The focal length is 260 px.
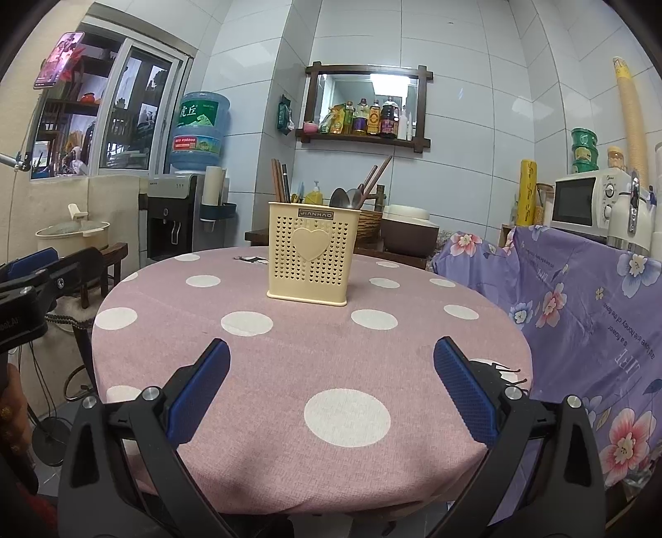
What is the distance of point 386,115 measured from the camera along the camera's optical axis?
1163mm

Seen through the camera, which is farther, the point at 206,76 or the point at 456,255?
the point at 206,76

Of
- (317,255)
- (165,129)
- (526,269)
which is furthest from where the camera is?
(165,129)

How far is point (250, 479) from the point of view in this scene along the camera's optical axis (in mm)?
111

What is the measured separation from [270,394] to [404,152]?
1.400 metres

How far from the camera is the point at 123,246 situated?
54.2 cm

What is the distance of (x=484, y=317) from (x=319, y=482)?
41.5 centimetres

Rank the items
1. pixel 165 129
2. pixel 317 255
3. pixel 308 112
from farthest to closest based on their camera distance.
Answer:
1. pixel 308 112
2. pixel 165 129
3. pixel 317 255

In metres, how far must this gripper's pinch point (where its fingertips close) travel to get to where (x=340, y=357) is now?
0.153

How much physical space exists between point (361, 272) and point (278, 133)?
0.974 metres

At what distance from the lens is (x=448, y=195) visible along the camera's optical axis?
127.7 cm

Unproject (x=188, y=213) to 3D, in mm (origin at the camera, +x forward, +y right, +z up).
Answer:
(922, -596, 223)

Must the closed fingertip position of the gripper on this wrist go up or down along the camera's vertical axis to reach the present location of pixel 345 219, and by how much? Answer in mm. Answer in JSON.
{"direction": "up", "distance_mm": 106}

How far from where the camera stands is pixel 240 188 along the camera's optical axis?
1.138 meters

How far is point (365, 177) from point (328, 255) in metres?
1.113

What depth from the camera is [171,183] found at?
2.953 feet

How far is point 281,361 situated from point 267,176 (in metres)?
1.144

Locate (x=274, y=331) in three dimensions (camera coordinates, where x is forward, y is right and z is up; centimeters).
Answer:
(30.8, -7.2, -8.1)

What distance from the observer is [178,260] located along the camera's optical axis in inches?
21.76

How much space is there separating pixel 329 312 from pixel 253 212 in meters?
0.912

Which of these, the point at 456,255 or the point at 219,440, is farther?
the point at 456,255

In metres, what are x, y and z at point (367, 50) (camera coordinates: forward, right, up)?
(1.165, 0.227, 1.369)

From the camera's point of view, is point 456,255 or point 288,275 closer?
point 288,275

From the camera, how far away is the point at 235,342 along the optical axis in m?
0.268

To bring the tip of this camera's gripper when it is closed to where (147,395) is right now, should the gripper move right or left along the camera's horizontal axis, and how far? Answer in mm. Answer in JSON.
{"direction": "left", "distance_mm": 61}

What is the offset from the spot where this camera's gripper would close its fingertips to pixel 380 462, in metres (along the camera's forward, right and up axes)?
(0.006, 0.033, -0.099)

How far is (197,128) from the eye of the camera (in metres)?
0.891
